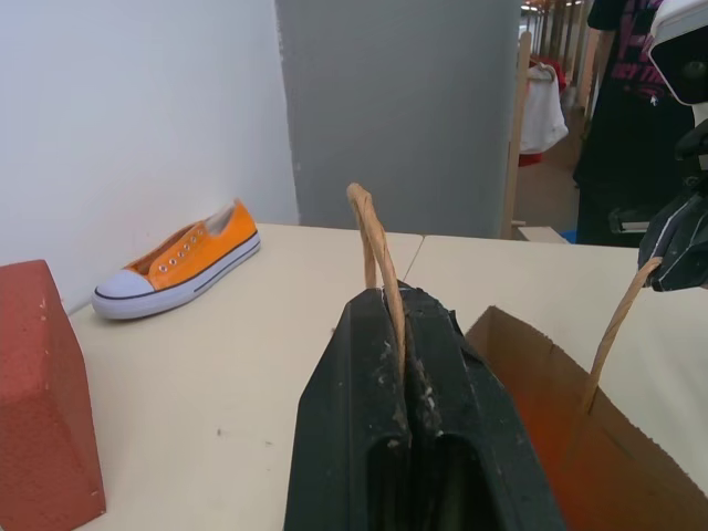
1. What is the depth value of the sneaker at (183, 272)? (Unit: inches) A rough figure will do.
21
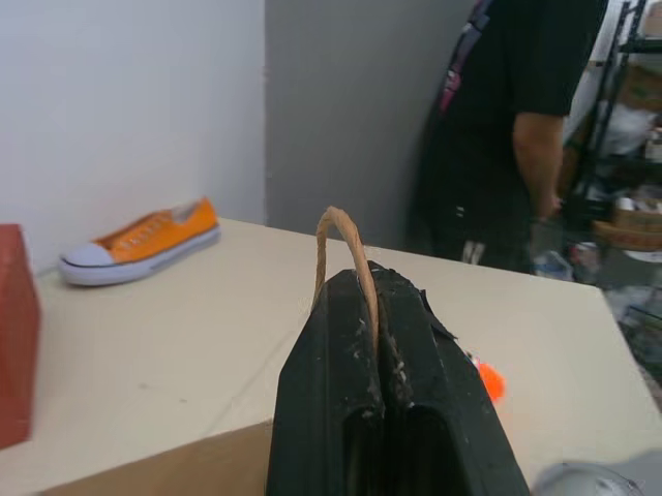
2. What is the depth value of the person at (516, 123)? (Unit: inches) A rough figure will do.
32
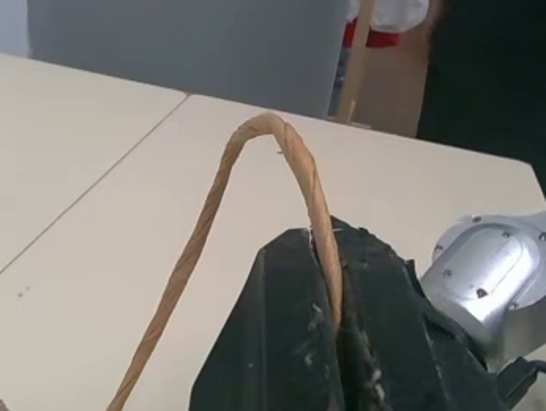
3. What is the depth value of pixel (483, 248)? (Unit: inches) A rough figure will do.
11
